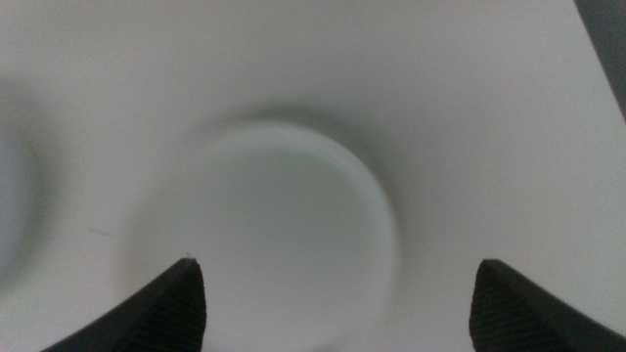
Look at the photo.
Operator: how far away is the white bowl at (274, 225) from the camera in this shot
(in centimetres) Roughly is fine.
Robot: Around 31 centimetres
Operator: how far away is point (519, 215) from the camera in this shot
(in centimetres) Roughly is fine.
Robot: Around 29 centimetres
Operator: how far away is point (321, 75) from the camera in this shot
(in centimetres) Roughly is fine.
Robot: Around 34 centimetres
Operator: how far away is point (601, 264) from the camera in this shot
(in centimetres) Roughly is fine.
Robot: Around 28 centimetres
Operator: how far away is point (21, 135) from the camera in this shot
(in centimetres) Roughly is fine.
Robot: Around 36 centimetres
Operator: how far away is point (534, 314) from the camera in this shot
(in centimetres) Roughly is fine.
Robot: Around 9 centimetres
